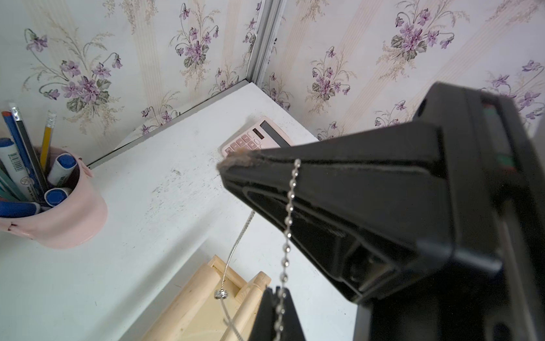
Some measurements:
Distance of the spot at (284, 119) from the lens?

0.629 m

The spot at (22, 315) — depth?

0.284 m

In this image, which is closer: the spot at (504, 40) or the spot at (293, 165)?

The spot at (293, 165)

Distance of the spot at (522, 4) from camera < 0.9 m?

Yes

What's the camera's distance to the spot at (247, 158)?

0.090 m

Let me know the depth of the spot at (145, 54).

0.393 m

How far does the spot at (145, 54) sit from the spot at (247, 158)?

0.415 m

